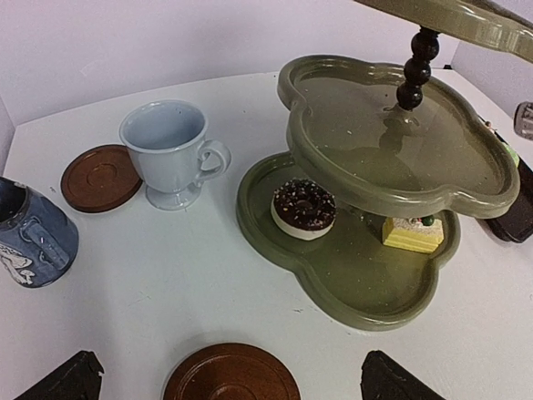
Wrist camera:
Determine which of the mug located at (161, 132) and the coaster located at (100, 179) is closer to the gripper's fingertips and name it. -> the mug
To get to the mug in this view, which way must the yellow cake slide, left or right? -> left
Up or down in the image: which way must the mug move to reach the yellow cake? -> down
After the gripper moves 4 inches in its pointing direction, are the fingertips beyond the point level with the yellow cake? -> no
